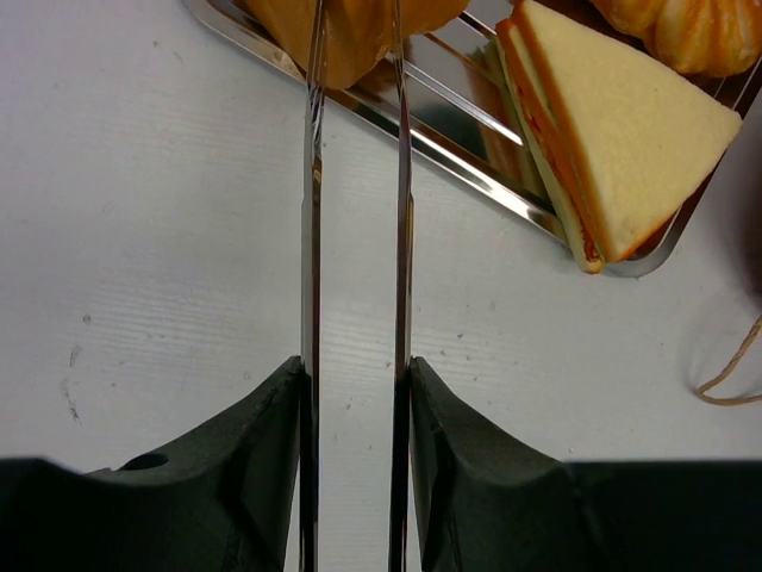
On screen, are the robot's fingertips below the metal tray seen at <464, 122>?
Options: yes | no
yes

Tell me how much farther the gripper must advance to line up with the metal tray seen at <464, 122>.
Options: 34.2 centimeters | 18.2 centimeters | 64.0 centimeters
18.2 centimeters

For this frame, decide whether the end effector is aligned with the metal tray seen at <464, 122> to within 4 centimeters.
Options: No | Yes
No

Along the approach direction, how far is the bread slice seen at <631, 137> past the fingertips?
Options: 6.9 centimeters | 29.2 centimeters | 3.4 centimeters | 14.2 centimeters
14.2 centimeters

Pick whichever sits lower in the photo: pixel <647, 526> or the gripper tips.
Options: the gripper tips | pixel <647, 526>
pixel <647, 526>

